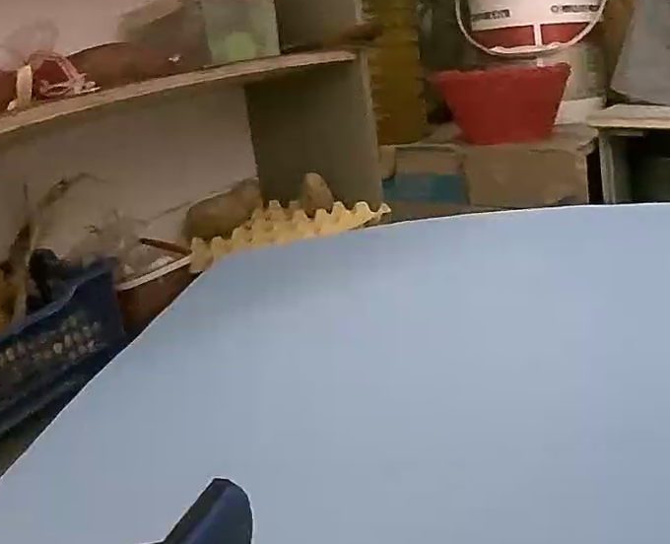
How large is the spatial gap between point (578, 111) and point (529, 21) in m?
0.20

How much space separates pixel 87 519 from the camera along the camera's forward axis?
0.965 ft

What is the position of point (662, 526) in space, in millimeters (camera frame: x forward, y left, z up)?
(201, -126, -103)

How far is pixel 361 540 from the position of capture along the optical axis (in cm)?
24.2

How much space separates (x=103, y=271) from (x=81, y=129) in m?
0.34

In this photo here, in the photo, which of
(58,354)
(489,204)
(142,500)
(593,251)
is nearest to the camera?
(142,500)

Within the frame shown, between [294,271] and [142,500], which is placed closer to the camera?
[142,500]

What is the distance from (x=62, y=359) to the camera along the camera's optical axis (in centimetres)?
58.0

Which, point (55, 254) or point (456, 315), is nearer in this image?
point (456, 315)

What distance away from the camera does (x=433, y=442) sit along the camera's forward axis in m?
0.30

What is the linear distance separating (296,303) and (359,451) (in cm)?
23.1

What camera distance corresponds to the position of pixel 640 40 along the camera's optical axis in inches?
38.51

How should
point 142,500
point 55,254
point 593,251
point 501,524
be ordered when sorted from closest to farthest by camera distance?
point 501,524, point 142,500, point 593,251, point 55,254

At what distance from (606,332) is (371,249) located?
0.29 meters

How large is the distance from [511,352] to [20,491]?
12.95 inches

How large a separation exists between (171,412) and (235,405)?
0.05 meters

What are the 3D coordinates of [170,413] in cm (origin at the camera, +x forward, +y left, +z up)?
(38.6, 11.2, -8.9)

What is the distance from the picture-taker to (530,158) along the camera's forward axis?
2.802 feet

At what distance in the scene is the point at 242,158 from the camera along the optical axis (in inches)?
44.10

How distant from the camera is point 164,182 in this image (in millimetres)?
971

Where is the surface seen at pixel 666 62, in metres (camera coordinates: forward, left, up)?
(0.951, -0.583, 0.401)

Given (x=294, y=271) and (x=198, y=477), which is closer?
(x=198, y=477)

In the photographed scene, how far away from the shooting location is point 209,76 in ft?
2.30
